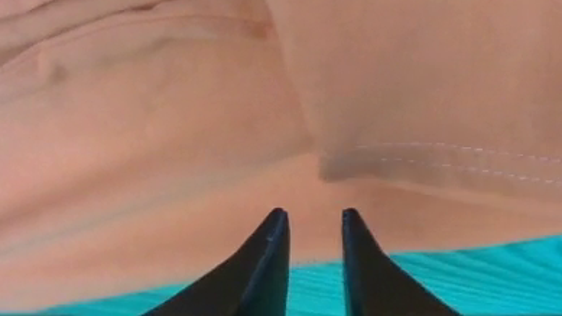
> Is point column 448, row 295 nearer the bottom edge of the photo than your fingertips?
Yes.
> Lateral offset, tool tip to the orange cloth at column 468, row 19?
It comes to 1.6in right.
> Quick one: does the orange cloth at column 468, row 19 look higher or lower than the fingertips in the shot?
The orange cloth at column 468, row 19 is higher in the shot.
